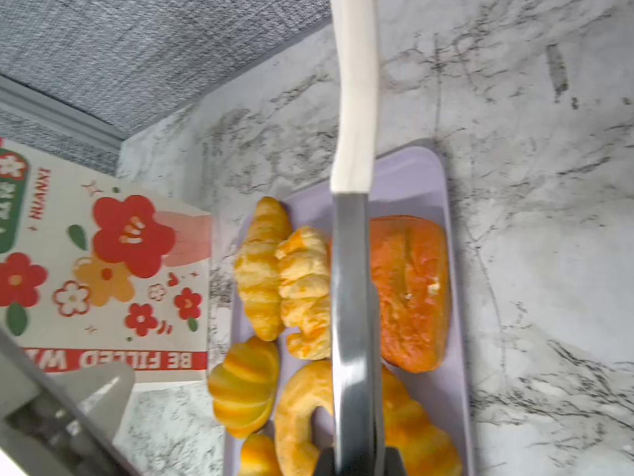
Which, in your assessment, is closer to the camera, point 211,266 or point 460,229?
point 460,229

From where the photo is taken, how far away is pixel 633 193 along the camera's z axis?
20.9 centimetres

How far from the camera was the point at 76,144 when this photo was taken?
0.859m

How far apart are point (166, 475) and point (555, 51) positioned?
58.7 centimetres

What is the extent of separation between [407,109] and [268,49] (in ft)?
1.007

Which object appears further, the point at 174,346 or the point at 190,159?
the point at 190,159

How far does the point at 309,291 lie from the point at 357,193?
9.77 inches

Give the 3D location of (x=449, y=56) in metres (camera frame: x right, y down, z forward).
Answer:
(0.120, -0.151, 0.328)

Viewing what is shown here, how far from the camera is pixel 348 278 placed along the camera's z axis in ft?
0.250

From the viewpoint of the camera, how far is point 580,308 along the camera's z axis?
0.214m

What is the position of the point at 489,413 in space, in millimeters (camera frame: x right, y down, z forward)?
(118, 112, 237)

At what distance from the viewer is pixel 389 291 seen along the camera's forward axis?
10.57 inches

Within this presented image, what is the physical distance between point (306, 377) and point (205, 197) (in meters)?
0.327

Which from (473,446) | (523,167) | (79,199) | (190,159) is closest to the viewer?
(473,446)

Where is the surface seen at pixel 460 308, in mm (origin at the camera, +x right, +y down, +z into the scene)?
(108, 49, 266)

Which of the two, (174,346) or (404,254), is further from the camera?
(174,346)

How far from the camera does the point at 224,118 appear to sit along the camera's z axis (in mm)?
577

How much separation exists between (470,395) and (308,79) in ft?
1.221

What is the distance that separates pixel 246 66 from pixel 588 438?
583 mm

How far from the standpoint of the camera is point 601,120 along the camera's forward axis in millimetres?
231

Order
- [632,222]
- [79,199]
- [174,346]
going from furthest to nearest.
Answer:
[174,346], [79,199], [632,222]

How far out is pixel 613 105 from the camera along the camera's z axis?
0.228 meters

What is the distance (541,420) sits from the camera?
0.215 metres
